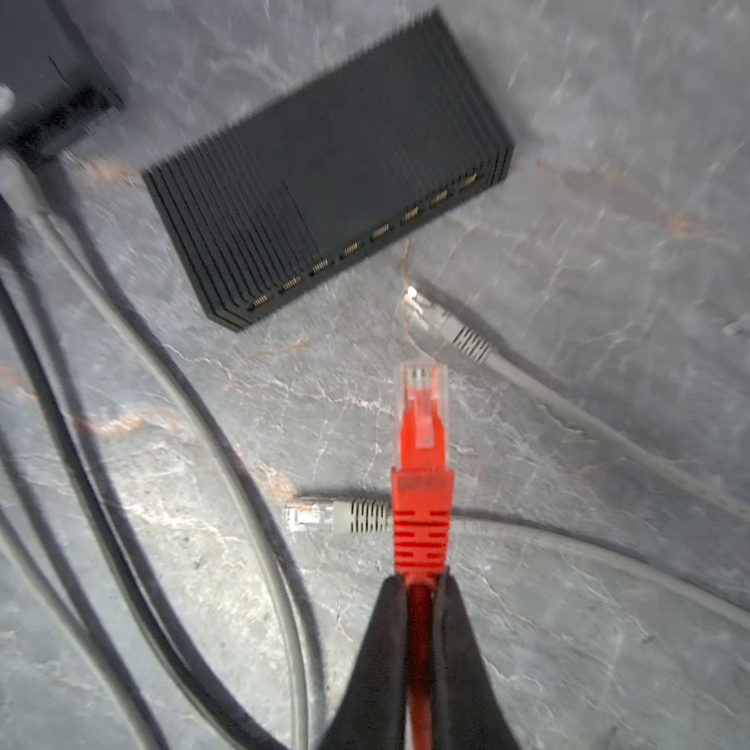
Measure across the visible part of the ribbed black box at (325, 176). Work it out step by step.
Physical size ≈ 13.7 cm
Edges: (180, 257), (481, 90)
Size in pixels = √((481 - 180)² + (257 - 90)²) = 344 px
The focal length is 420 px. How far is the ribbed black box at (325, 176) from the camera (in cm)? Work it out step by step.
Depth = focal length · physical size / size in pixels = 420 · 13.7 / 344 = 16.7 cm
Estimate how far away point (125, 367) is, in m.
0.192
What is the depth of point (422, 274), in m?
0.193
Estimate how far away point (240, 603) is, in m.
0.180
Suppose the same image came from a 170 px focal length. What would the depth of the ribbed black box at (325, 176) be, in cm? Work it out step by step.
Depth = focal length · physical size / size in pixels = 170 · 13.7 / 344 = 6.8 cm
